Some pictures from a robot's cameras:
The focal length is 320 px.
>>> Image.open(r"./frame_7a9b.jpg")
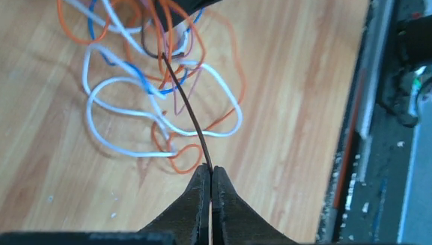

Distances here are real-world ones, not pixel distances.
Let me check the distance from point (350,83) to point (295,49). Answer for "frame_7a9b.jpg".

They're about 3.9 inches apart.

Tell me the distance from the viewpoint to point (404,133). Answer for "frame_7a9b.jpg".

I'd say 17.0 inches.

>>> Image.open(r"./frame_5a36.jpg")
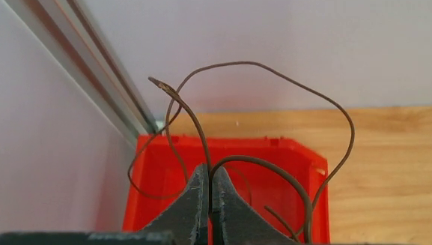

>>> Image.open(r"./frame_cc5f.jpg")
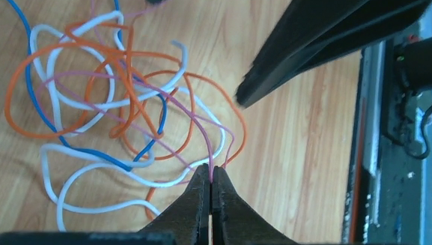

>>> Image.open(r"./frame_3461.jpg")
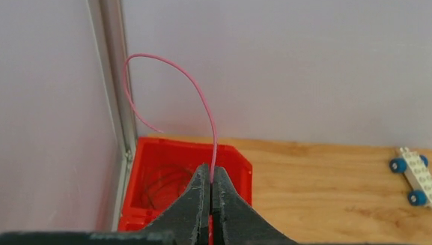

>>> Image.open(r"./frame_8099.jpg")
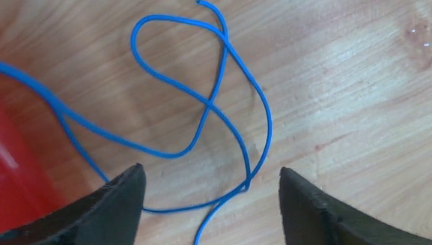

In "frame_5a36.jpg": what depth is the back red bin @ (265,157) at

Roughly 11.6 inches.

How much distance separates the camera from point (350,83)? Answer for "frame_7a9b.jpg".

It's roughly 14.9 inches from the lens.

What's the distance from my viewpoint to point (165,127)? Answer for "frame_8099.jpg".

Roughly 6.0 inches from the viewpoint.

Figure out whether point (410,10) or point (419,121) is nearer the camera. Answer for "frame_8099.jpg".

Point (410,10).

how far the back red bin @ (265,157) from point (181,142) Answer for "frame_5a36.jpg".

Close to 3.1 inches.

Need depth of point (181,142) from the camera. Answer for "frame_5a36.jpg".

The camera is 11.6 inches from point (181,142).

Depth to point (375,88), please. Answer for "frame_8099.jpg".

Maybe 6.3 inches.

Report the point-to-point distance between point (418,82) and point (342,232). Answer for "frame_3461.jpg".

Somewhere around 10.1 inches.

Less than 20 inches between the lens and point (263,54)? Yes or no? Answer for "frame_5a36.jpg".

Yes

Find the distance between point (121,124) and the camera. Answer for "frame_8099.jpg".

It's roughly 5.9 inches from the lens.

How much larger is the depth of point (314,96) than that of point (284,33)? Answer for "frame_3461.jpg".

3.7 inches behind.

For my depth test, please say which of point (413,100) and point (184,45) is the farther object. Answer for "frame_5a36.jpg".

Point (413,100), it's more distant.

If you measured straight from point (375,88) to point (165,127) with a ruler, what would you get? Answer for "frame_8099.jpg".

Estimated: 4.1 inches.

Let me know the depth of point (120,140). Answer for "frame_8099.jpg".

Depth: 6.0 inches.

